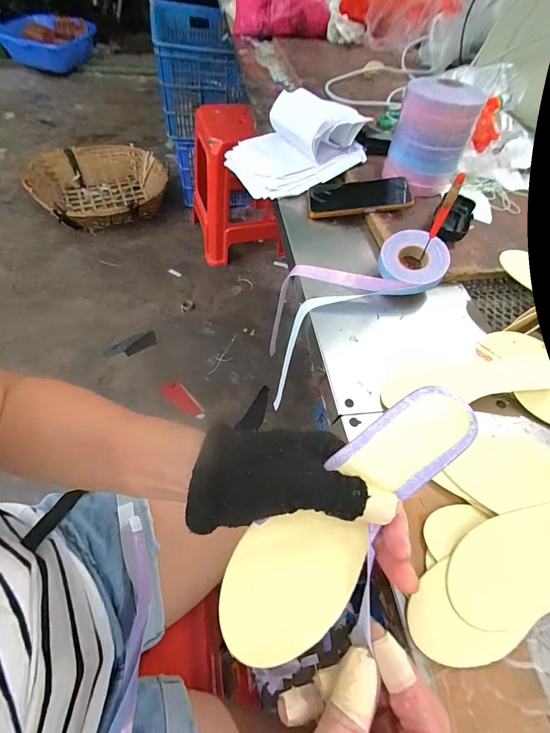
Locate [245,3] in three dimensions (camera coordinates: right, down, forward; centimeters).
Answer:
(-8.6, -106.5, 96.0)

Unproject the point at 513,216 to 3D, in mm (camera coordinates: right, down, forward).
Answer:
(402, -254, 551)

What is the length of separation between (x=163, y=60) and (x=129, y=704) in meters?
1.723

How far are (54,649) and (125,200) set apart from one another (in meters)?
1.906

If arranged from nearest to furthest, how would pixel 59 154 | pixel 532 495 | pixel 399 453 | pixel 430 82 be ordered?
pixel 399 453
pixel 532 495
pixel 430 82
pixel 59 154

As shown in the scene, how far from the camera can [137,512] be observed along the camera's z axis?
1.198 feet

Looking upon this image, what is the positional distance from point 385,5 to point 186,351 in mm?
1210

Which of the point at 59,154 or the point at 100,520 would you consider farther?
the point at 59,154

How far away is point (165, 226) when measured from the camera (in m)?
1.656

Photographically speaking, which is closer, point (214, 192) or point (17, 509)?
point (17, 509)

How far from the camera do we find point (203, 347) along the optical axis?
124.3 cm

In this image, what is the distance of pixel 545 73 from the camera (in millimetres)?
759

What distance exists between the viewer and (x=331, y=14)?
3.257 feet

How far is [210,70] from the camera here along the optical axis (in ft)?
4.078

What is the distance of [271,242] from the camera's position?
152.7cm

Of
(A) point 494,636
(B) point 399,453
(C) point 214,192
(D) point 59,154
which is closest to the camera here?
(B) point 399,453

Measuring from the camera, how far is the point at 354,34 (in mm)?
981

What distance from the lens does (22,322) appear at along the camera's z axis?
4.092 feet

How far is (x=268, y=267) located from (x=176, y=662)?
1.380m

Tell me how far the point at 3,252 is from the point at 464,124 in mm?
1708

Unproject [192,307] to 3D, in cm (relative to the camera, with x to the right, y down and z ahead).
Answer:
(-33.0, -23.8, 131.6)

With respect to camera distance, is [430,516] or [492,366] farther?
[492,366]

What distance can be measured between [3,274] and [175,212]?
32.31 inches
